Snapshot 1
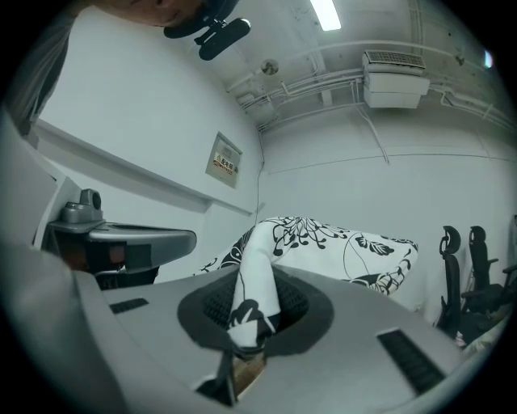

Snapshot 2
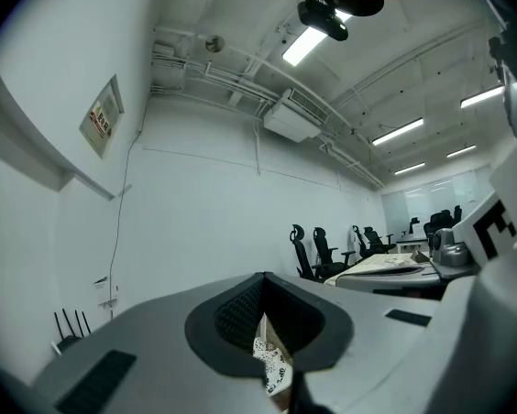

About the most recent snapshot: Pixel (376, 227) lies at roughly 4.19 metres from the camera.
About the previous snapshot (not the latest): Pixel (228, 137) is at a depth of 1.09 metres.
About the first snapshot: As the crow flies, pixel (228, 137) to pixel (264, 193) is 0.73 metres.
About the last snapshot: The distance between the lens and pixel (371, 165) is 4.05 metres.
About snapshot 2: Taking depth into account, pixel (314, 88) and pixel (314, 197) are 1.94 metres apart.
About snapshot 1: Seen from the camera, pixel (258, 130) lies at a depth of 1.55 metres.
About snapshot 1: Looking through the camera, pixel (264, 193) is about 1.45 metres away.
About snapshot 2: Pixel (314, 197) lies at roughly 2.57 metres from the camera.
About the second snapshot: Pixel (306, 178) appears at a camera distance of 2.55 metres.
